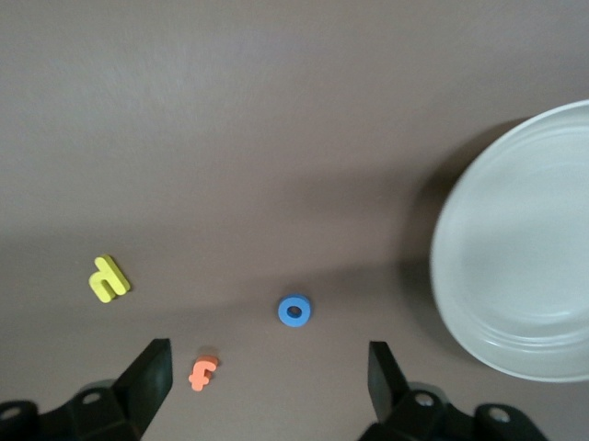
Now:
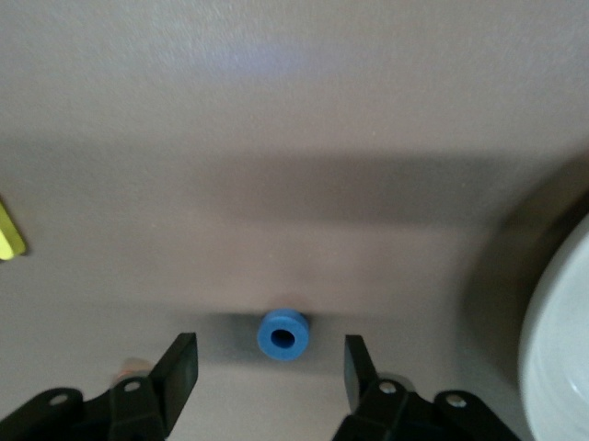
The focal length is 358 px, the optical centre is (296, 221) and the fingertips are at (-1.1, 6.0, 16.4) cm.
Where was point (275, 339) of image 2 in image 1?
[289, 312]
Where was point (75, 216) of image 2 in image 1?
[157, 260]
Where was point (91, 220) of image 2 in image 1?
[167, 261]
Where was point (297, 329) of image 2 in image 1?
[302, 303]
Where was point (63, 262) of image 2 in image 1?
[153, 290]
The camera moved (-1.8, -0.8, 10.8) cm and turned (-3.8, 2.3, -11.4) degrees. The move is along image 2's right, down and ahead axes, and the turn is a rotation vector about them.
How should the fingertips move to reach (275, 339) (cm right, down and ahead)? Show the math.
Same point in image 1: (289, 312)
Lens distortion: small
Without the rotation = (289, 312) rotated by (3.8, -2.3, 11.4) degrees = (260, 283)
Parallax in y = 283 - 339 = -56 px
Pixels from centre = 283 - 221 = 62 px
Depth = (focal length * move down - pixels from centre * move ahead) / parallax = (358 * (-0.8) - 62 * 10.8) / (-56) = (-286.4 - 669.6) / (-56) = -956 / (-56) = 17.1 cm
Right of the camera = (x - centre x) * depth / focal length = (275 - 296) * 17.1 / 358 = -1.0 cm
Down from the camera = (y - centre y) * depth / focal length = (339 - 221) * 17.1 / 358 = 5.6 cm
From the fingertips = (right, down, depth) - fingertips = (-1.0, 5.6, 17.1) - (-1.1, 6.0, 16.4) = (0.1, -0.4, 0.7) cm
Would closing now pinch that exact spot? maybe
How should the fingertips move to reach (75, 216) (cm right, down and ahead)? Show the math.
Same point in image 1: (157, 260)
Lens distortion: small
Without the rotation = (157, 260) rotated by (3.8, -2.3, 11.4) degrees = (138, 207)
Parallax in x = 138 - 75 = 63 px
Pixels from centre = 138 - 296 = -158 px
Depth = (focal length * move right - pixels from centre * move ahead) / parallax = (358 * (-1.8) - (-158) * 10.8) / 63 = (-644.4 - (-1706.4)) / 63 = 1062 / 63 = 16.9 cm
Right of the camera = (x - centre x) * depth / focal length = (75 - 296) * 16.9 / 358 = -10.4 cm
Down from the camera = (y - centre y) * depth / focal length = (216 - 221) * 16.9 / 358 = -0.2 cm
From the fingertips = (right, down, depth) - fingertips = (-10.4, -0.2, 16.9) - (-1.1, 6.0, 16.4) = (-9.3, -6.2, 0.5) cm
Would closing now pinch that exact spot? no
